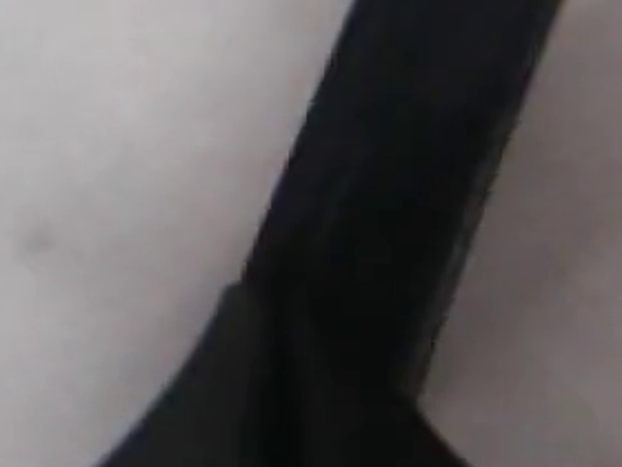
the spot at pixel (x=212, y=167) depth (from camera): 12.3 centimeters
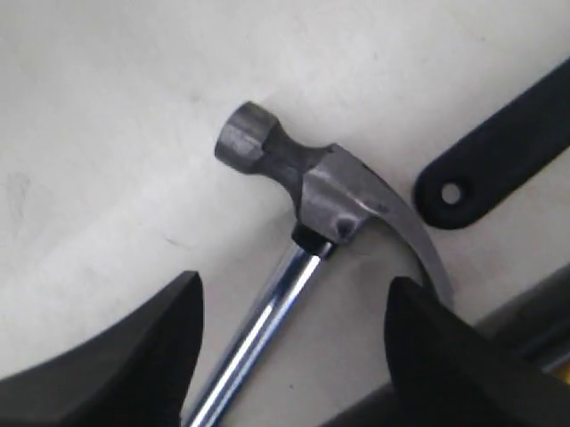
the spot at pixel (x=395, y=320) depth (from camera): 10.8 centimeters
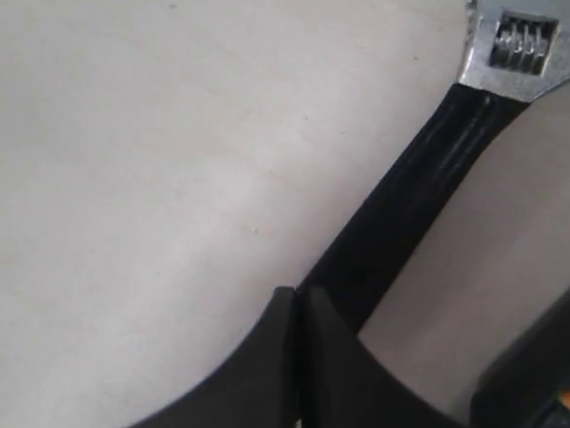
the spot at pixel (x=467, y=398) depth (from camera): 15.3 centimeters
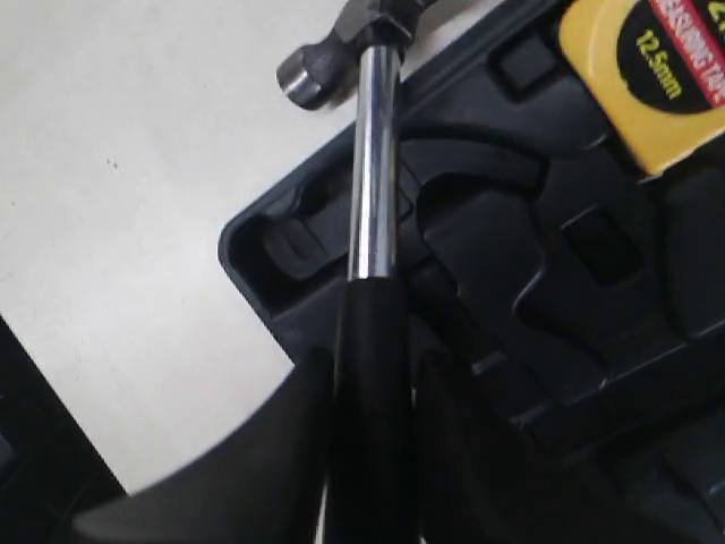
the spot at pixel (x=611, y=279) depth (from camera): 17.8 centimeters
